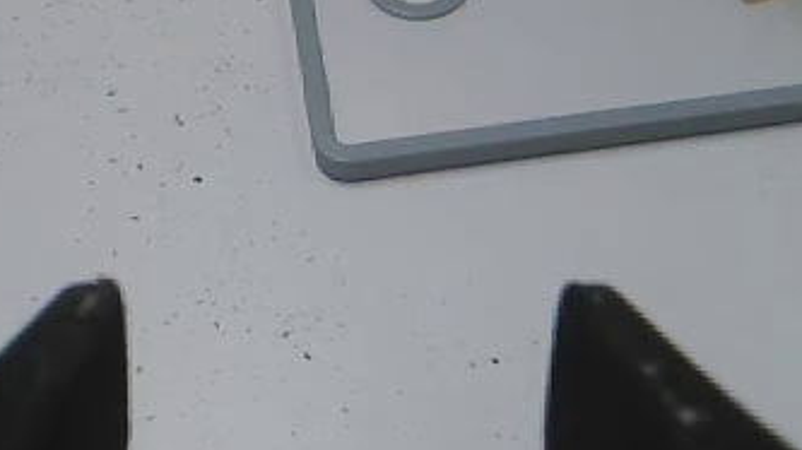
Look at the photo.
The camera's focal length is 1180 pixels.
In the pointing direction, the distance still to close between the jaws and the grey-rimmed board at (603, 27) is 29.4 cm.
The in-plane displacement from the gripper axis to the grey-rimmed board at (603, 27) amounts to 9.7 cm right and 6.3 cm down.
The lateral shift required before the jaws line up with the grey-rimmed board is 9.7 cm right.
